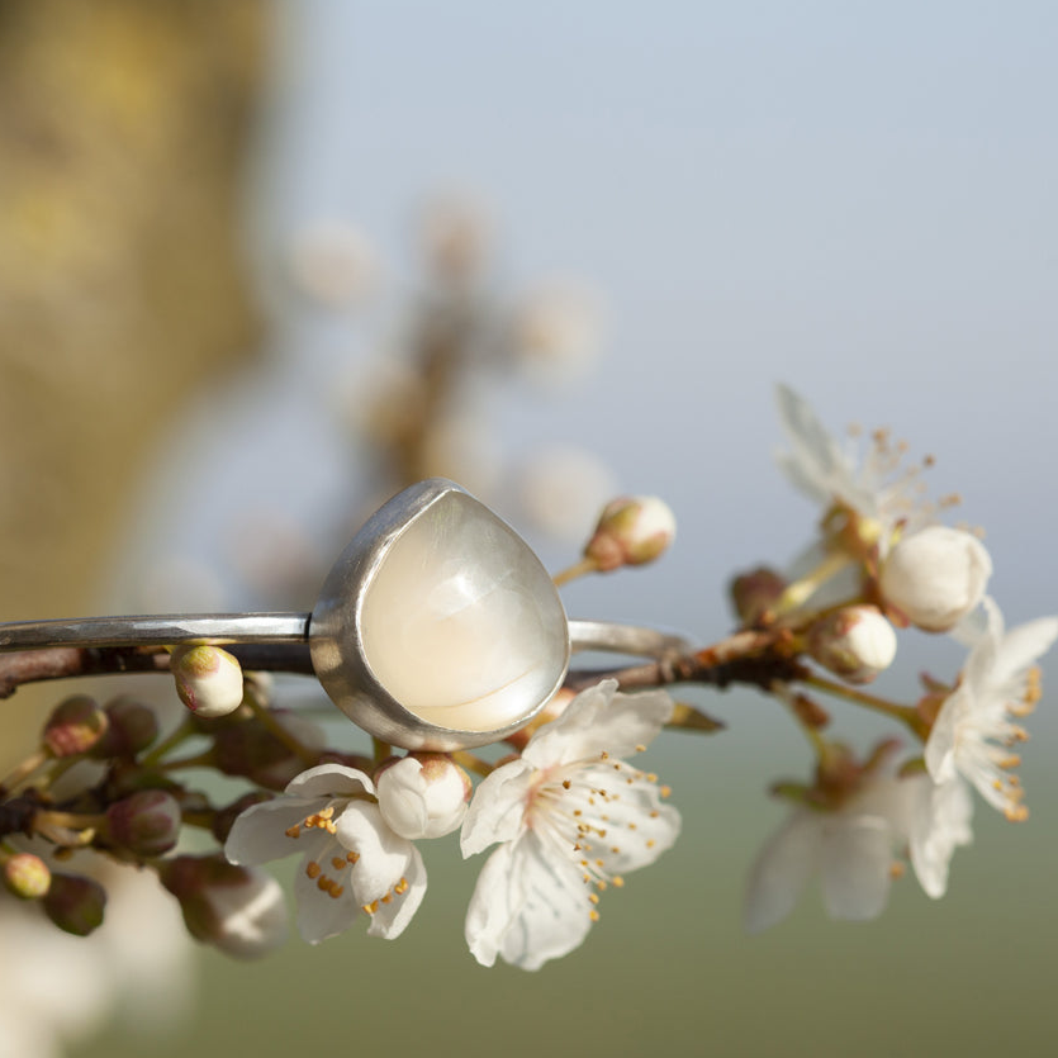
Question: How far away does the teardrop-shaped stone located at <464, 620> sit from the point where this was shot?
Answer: 12.4 centimeters

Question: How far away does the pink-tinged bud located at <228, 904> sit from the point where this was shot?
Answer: 13.6 centimeters

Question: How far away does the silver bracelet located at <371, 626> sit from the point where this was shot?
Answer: 12.2 centimeters

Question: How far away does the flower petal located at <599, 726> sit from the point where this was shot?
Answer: 12.9 centimeters

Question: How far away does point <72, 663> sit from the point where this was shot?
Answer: 12.9 centimeters

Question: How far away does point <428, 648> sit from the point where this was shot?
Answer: 12.4 centimeters

